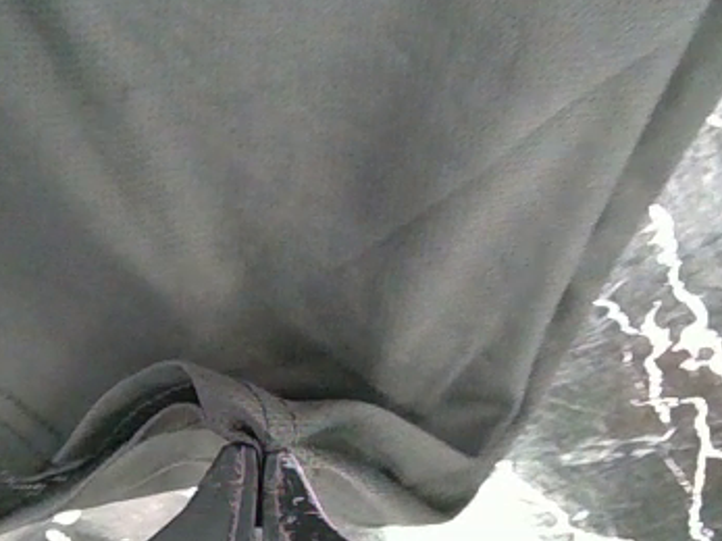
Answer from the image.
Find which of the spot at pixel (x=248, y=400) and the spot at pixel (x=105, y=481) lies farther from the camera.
the spot at pixel (x=105, y=481)
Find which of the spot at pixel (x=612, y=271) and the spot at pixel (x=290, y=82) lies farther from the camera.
the spot at pixel (x=612, y=271)
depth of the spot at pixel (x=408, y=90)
~7.1 inches
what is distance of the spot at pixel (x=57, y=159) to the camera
~6.5 inches
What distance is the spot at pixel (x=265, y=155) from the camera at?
~7.0 inches
